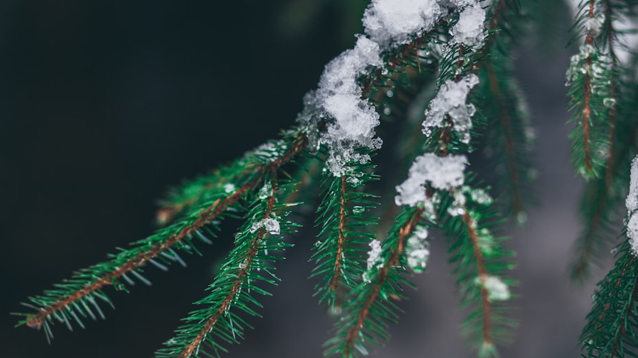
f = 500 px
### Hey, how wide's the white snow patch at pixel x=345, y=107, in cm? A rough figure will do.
3 centimeters

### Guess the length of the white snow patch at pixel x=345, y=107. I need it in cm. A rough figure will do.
7 centimeters

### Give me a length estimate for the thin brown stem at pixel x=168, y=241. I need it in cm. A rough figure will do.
16 centimeters

